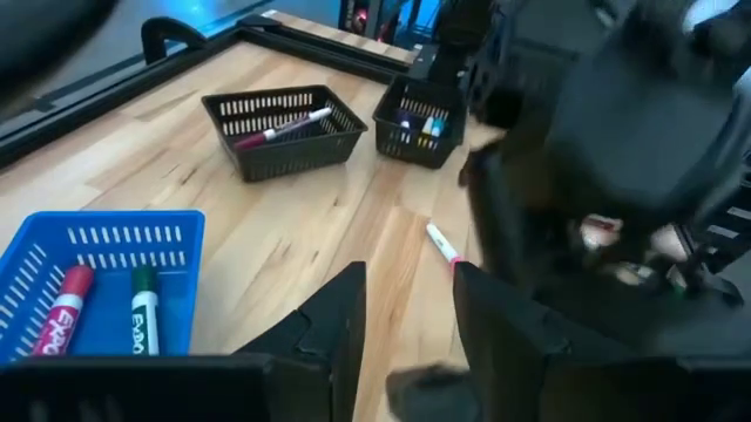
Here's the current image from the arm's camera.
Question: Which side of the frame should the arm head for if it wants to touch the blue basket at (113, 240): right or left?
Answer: Left.

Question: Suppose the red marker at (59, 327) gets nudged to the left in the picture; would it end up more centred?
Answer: No.

